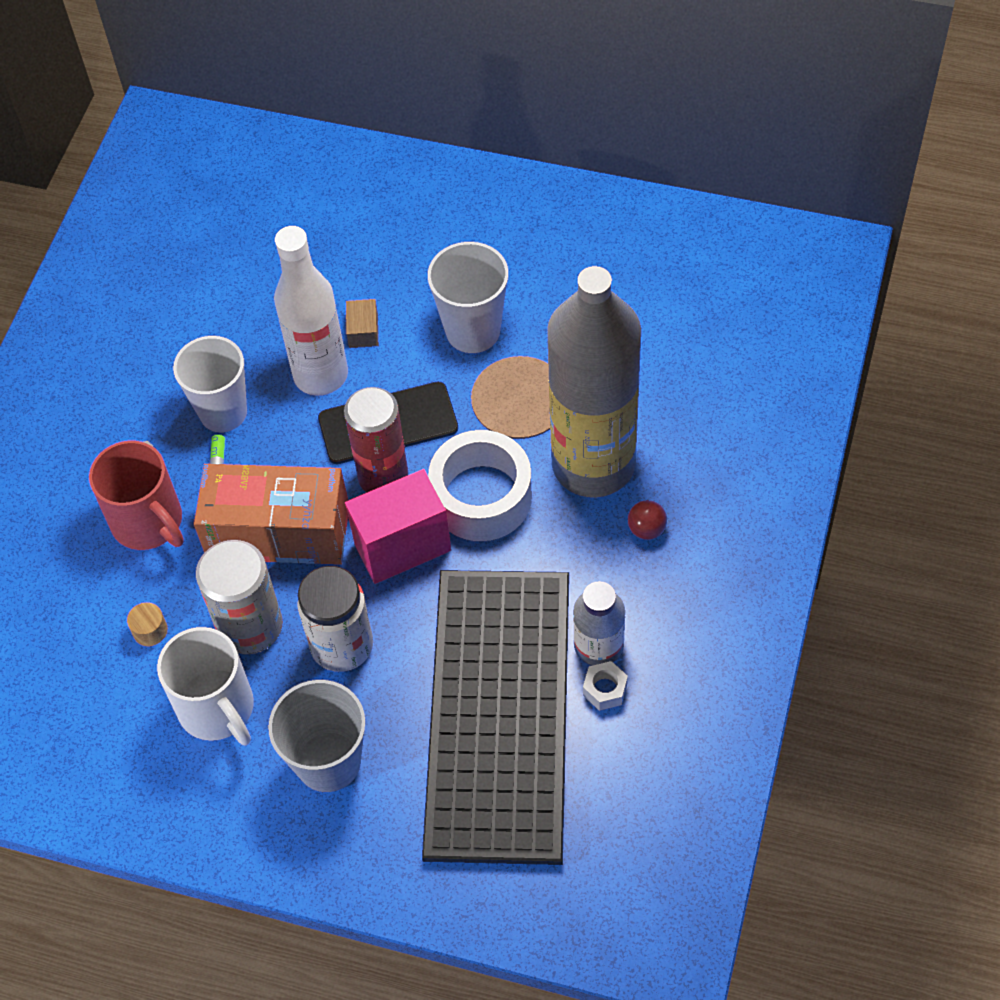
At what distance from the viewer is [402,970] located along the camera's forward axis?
2538 mm

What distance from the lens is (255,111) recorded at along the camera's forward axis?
7.162 ft

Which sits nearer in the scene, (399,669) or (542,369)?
(399,669)

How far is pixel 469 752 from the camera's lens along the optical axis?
1.75 meters

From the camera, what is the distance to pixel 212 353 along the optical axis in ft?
6.32

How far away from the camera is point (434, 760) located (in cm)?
174.2

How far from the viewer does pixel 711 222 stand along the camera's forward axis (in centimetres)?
207.1

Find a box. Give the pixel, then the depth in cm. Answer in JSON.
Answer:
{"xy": [275, 511], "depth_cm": 181.7}

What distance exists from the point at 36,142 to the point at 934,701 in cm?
177.6

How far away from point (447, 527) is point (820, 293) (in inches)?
20.13

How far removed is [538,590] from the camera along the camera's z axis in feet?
5.99

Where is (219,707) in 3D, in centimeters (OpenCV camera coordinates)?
(-26.3, 19.4, 172.2)

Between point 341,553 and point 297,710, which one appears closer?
point 297,710

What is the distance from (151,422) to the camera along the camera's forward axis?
6.450 feet

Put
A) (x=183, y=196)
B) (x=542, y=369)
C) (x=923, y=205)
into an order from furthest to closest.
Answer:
(x=923, y=205) → (x=183, y=196) → (x=542, y=369)

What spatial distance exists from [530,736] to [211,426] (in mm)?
491

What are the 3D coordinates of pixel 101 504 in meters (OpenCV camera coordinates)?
(-0.396, 0.004, 1.828)

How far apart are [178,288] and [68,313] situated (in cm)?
12.4
